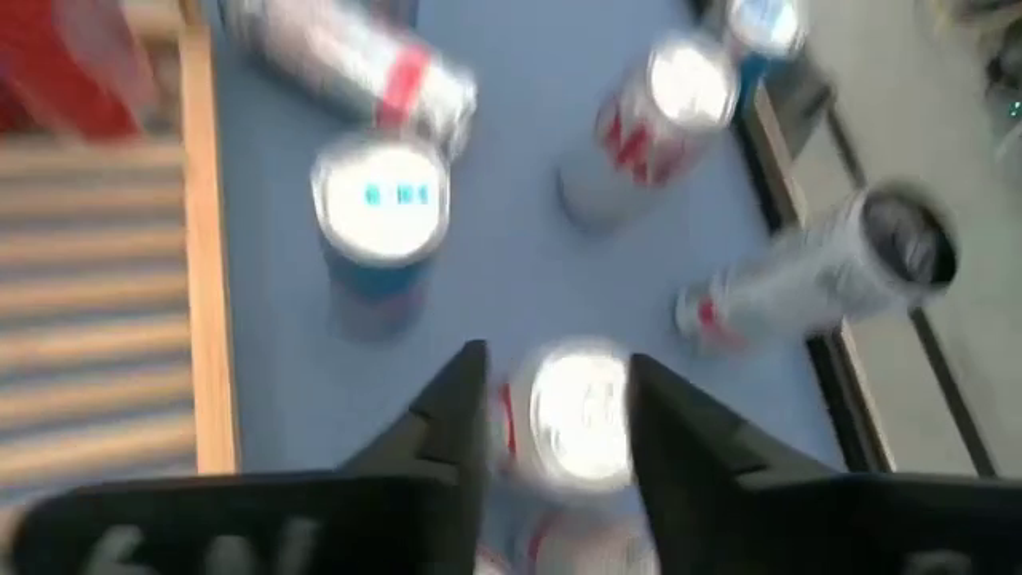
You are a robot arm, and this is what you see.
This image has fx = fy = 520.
| the slim blue-and-silver energy-drink can @ (380, 181) span across (centimetres) | 4.5 |
| the silver cola can @ (859, 265) breadth (centimetres) | 5.3 |
| approx. length of the silver cola can @ (859, 265) (centimetres) | 14.8 |
| viewer distance to the silver cola can @ (859, 265) (centimetres) | 22.2 |
